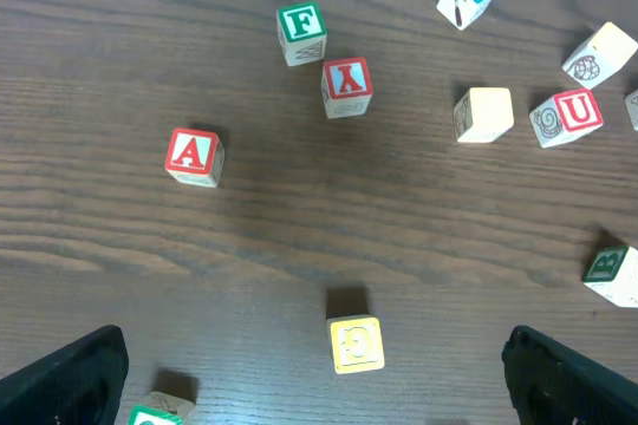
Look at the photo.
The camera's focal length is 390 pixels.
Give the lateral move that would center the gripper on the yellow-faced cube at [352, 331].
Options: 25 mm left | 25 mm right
25 mm right
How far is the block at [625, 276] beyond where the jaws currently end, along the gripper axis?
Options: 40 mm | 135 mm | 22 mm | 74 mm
135 mm
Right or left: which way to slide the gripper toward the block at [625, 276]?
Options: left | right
right
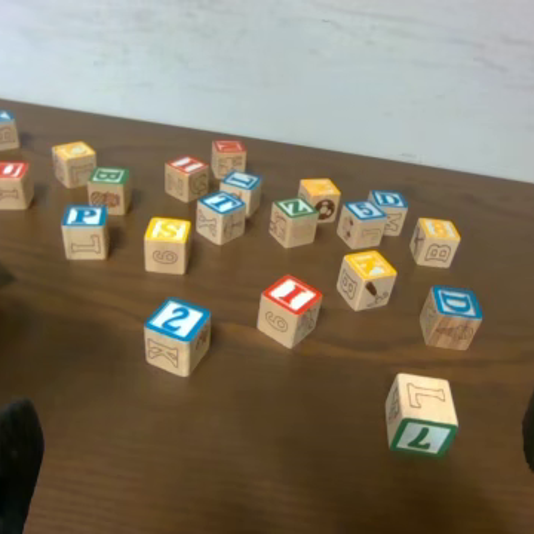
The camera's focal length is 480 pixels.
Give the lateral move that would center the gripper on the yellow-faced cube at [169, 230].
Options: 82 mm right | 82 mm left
82 mm left
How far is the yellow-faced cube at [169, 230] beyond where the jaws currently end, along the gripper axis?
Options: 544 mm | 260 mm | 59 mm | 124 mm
260 mm
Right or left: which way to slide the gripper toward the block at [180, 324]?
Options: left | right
left
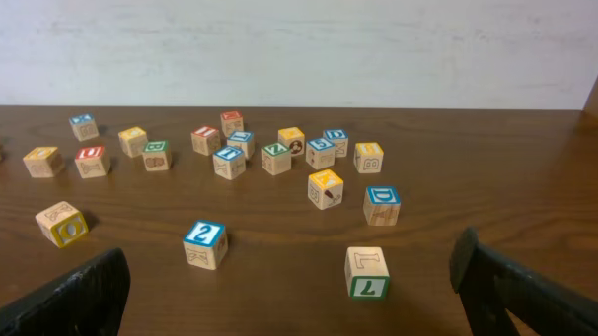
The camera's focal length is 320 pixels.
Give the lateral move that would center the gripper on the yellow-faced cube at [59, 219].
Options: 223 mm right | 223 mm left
223 mm left
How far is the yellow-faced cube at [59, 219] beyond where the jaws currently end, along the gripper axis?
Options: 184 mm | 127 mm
184 mm
